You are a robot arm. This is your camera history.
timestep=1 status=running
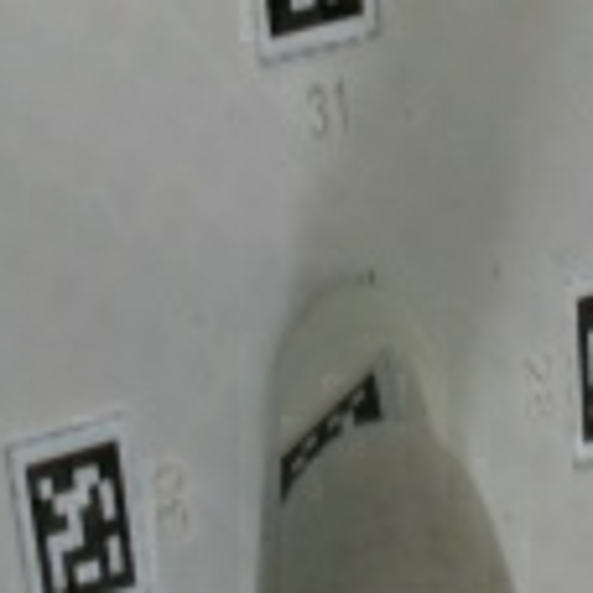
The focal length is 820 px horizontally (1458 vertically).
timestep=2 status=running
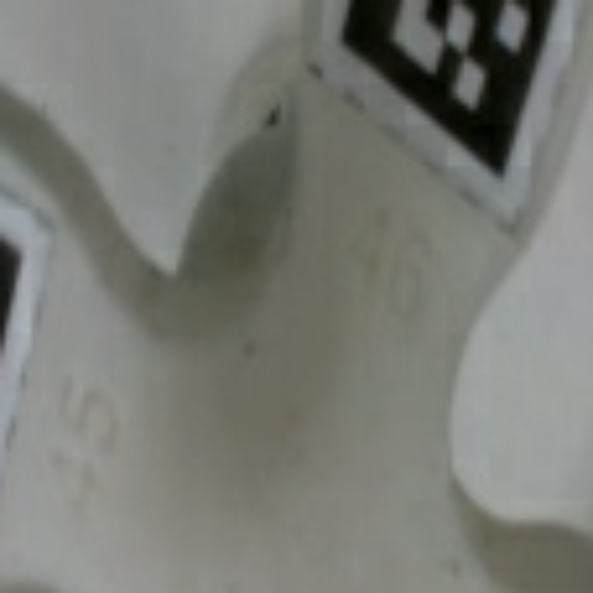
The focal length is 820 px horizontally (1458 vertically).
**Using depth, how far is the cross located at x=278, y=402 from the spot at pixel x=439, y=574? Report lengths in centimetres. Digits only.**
2.3

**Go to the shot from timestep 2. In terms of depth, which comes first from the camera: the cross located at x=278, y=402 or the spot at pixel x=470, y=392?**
cross located at x=278, y=402

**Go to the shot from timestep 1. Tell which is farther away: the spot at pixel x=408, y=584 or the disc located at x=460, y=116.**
disc located at x=460, y=116

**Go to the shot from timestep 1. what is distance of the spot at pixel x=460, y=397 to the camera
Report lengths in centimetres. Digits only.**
18.2

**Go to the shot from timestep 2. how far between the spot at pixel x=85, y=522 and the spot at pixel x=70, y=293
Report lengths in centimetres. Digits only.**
1.5

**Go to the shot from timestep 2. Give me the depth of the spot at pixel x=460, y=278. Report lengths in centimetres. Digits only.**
9.0

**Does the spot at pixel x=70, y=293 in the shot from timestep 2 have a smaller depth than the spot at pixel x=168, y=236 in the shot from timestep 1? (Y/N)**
Y.

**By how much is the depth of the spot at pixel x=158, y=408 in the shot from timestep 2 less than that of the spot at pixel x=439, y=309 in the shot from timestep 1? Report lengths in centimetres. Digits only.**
8.6

